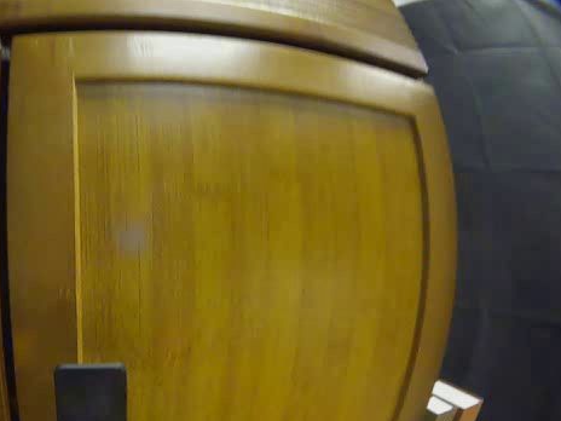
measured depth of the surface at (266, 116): 20.8 centimetres
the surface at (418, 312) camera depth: 25.2 centimetres
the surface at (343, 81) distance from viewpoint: 23.8 centimetres
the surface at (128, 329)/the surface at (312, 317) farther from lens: The surface at (312, 317)
